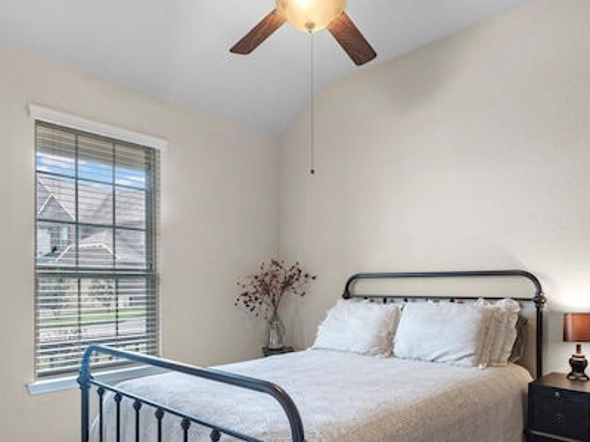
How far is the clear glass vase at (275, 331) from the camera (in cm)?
419.5
